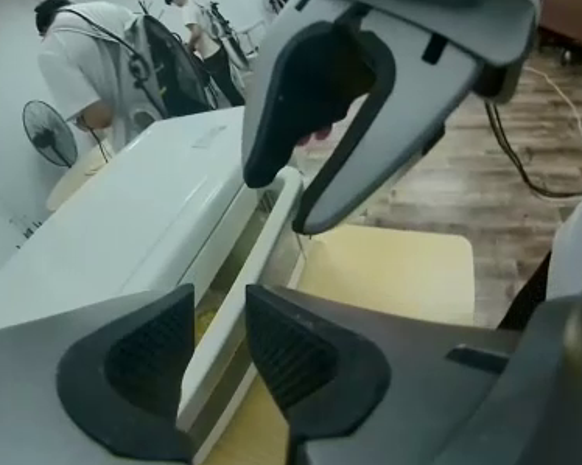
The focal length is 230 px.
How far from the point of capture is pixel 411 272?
384 mm

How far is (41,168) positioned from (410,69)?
2943 mm

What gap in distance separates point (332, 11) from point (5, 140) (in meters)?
2.947

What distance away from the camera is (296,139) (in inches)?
4.89

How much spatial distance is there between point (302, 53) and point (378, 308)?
0.355m

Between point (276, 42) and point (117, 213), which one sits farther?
point (117, 213)

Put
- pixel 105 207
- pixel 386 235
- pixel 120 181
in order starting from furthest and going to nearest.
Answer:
pixel 386 235 → pixel 120 181 → pixel 105 207

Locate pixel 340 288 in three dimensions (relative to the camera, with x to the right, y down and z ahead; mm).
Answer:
(79, 89, 395)

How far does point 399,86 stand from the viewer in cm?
7.4

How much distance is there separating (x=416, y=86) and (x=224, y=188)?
0.143 meters

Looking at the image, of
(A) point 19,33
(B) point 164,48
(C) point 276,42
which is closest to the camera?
(C) point 276,42

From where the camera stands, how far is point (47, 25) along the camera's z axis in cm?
31.3

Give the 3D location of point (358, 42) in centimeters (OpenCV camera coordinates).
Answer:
(3.4, -7.5, 8.1)

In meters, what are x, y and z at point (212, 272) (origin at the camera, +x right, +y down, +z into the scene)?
(-0.056, 0.032, 0.170)

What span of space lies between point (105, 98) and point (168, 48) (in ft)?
0.971

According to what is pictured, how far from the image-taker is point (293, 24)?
3.55 inches

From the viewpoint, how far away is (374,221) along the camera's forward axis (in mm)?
1304

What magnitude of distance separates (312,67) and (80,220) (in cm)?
26.7

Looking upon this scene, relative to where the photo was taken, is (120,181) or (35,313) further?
(120,181)

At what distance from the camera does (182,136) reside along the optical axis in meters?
0.258

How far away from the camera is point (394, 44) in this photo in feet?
0.233

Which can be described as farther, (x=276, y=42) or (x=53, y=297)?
(x=53, y=297)

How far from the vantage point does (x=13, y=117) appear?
3.413 feet
